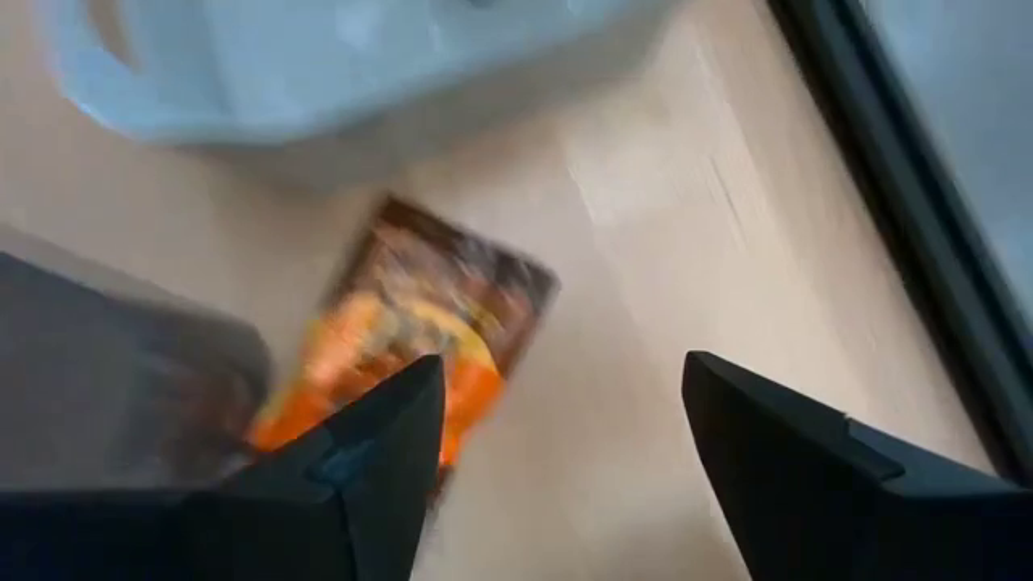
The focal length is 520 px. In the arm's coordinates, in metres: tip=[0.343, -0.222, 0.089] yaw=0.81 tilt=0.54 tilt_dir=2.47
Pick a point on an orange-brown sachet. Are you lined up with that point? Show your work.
Orange-brown sachet: pixel (404, 349)
Where the gripper would land: (557, 381)
Offset right in the image: about -0.058 m
Offset up in the image: about 0.011 m
Image right, in the arm's axes = (cos(yaw), sin(yaw)) = (cos(0.81), sin(0.81)) = (0.689, 0.724)
Image up, in the arm's axes = (-sin(yaw), cos(yaw)) = (-0.724, 0.689)
Move = offset right * image right + offset up * image up = -0.058 * (0.689, 0.724) + 0.011 * (-0.724, 0.689) = (-0.048, -0.034) m
Target = tip + move = (0.343, -0.222) + (-0.048, -0.034) = (0.295, -0.256) m
Distance to move = sqrt((-0.048)^2 + (-0.034)^2) = 0.059 m
Lined up (within 0.02 m)? 0.059 >= 0.02, so no
